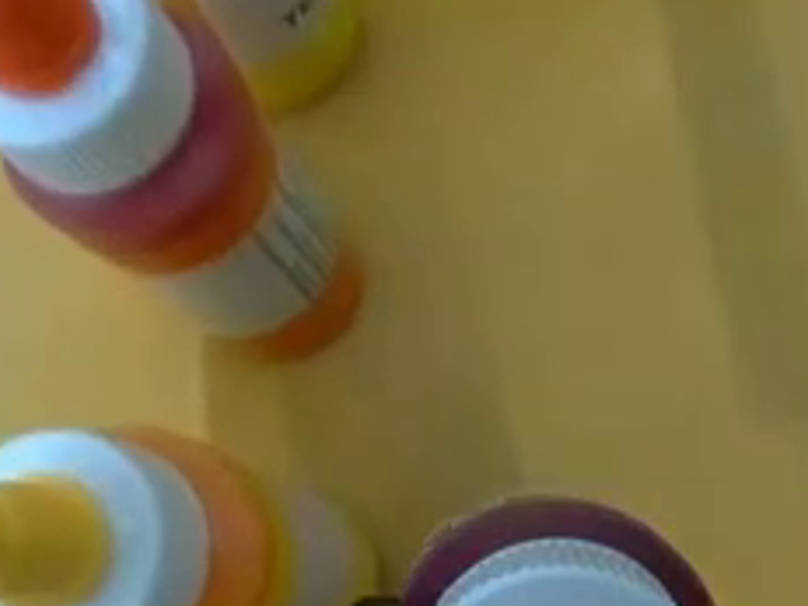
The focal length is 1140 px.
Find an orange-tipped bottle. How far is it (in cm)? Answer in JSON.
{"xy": [96, 92], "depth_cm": 13.3}
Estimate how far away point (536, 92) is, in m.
0.227
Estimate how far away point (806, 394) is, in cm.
21.1
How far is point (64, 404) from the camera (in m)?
0.230
